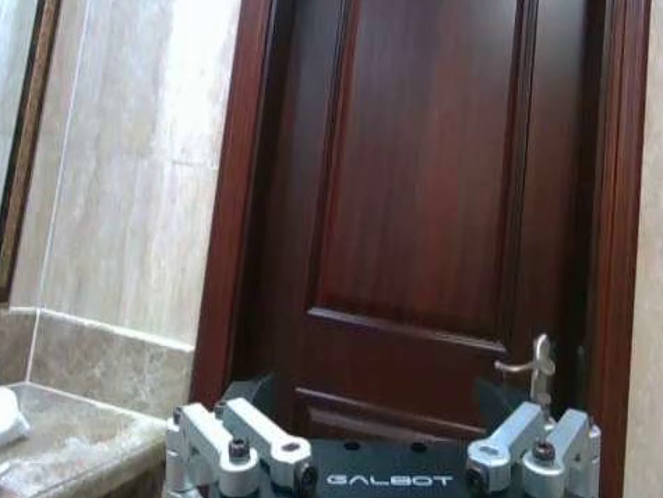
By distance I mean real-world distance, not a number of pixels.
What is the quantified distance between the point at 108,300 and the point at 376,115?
25.43 inches

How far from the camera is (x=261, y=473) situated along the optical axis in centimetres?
13.3

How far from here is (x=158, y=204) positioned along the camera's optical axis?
992 millimetres

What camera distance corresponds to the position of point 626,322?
0.78 meters

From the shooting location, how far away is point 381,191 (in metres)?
0.99

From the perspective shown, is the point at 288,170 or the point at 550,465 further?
the point at 288,170

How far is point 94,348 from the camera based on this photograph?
0.97m

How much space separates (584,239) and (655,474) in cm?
32.8

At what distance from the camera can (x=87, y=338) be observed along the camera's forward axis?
3.190 feet

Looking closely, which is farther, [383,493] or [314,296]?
[314,296]

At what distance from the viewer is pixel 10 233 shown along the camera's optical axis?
0.91m

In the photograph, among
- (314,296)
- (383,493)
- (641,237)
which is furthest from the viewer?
(314,296)

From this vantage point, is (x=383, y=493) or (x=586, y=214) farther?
(x=586, y=214)

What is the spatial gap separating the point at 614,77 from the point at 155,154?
0.94 m

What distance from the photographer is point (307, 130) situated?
102.4 cm

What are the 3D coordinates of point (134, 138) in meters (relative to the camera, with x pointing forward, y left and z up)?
(1.020, 0.433, 0.182)

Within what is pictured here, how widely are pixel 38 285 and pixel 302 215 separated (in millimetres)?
570

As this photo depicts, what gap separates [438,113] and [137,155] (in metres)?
0.66

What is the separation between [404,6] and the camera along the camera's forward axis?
1.01 meters

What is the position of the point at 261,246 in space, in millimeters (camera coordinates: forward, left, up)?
(1003, 153, 5)

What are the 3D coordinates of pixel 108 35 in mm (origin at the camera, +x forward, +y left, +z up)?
(1059, 511, 366)

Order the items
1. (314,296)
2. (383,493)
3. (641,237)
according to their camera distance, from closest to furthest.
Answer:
(383,493), (641,237), (314,296)

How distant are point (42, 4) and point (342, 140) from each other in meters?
0.66
